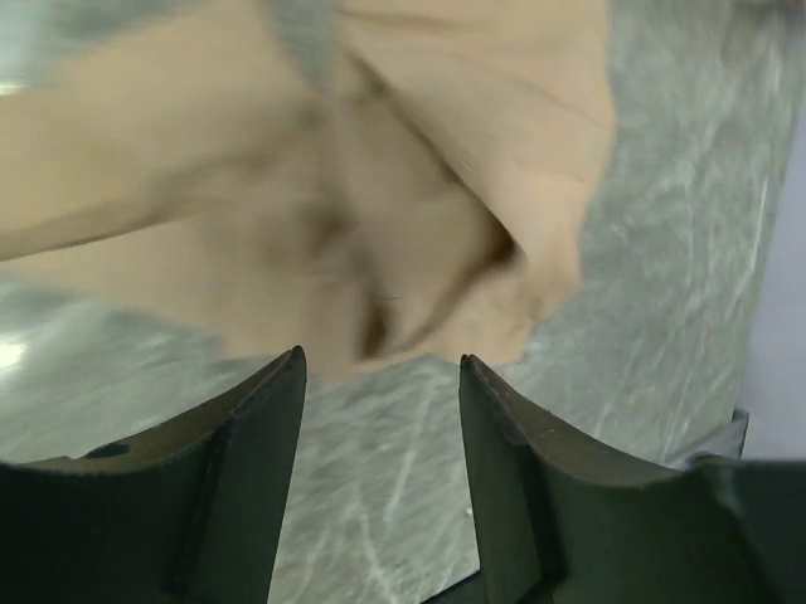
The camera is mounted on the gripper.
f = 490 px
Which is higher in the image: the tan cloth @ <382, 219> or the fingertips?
the tan cloth @ <382, 219>
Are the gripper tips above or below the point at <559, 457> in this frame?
above
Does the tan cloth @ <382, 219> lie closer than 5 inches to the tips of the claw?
yes
